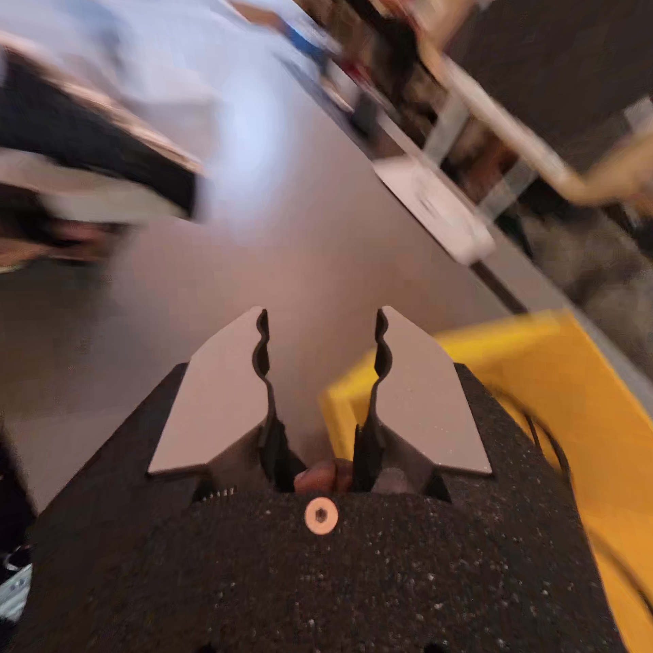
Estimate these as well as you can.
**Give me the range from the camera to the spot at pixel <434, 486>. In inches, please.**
2.5 inches

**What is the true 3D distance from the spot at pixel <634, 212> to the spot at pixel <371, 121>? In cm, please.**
141.1 centimetres

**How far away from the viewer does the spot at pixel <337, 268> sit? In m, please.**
0.355 metres

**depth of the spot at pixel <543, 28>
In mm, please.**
330 millimetres

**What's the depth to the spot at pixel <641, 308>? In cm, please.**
251.3 centimetres

